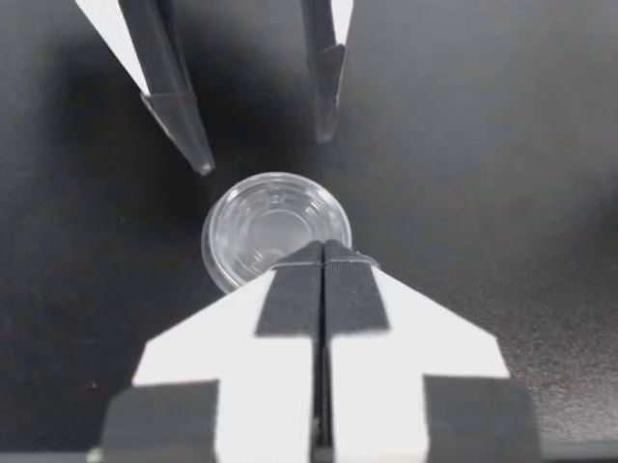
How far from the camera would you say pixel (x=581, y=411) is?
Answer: approx. 0.206 m
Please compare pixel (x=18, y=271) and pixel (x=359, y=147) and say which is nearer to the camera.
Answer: pixel (x=18, y=271)
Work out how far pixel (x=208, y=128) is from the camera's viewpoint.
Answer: approx. 0.224 m
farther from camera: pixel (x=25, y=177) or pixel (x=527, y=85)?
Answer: pixel (x=527, y=85)
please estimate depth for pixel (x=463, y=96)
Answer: approx. 0.253 m
